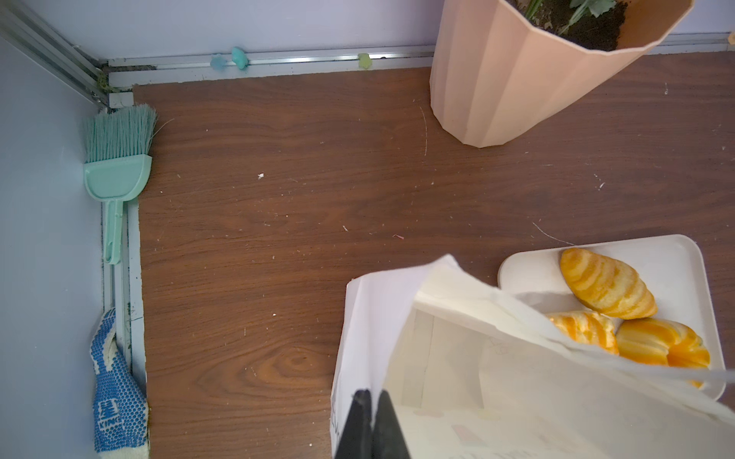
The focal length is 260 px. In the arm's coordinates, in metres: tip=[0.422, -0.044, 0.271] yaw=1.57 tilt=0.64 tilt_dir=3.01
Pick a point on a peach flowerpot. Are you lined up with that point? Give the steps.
Peach flowerpot: at (509, 74)
Where the gripper would land, going straight down: (349, 316)
Offset right in the image ~ 0.138 m
Offset up in the image ~ 0.214 m
Image right, in the arm's axes = (cos(yaw), sin(yaw)) = (cos(1.57), sin(1.57)) = (0.001, 1.000)
Image up, in the arm's axes = (-sin(yaw), cos(yaw)) = (-1.000, 0.001)
Move = offset right * image right + offset up * image up = 0.138 * (0.001, 1.000) + 0.214 * (-1.000, 0.001) = (-0.214, 0.138) m
New position = tip + move = (0.422, -0.044) + (-0.214, 0.138) = (0.208, 0.094) m
Distance to move = sqrt((-0.214)**2 + 0.138**2) = 0.255 m
Lined up (within 0.02 m)? 0.255 >= 0.02, so no
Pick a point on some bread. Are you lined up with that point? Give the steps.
Bread: at (606, 284)
Where the gripper would land, going straight down: (349, 316)
Offset right in the image ~ 0.305 m
Offset up in the image ~ 0.039 m
Image right, in the arm's axes = (cos(yaw), sin(yaw)) = (cos(1.57), sin(1.57)) = (0.001, 1.000)
Image up, in the arm's axes = (-sin(yaw), cos(yaw)) = (-1.000, 0.001)
Move = offset right * image right + offset up * image up = 0.305 * (0.001, 1.000) + 0.039 * (-1.000, 0.001) = (-0.039, 0.305) m
New position = tip + move = (0.422, -0.044) + (-0.039, 0.305) = (0.383, 0.261) m
Distance to move = sqrt((-0.039)**2 + 0.305**2) = 0.307 m
Lined up (within 0.02 m)? 0.307 >= 0.02, so no
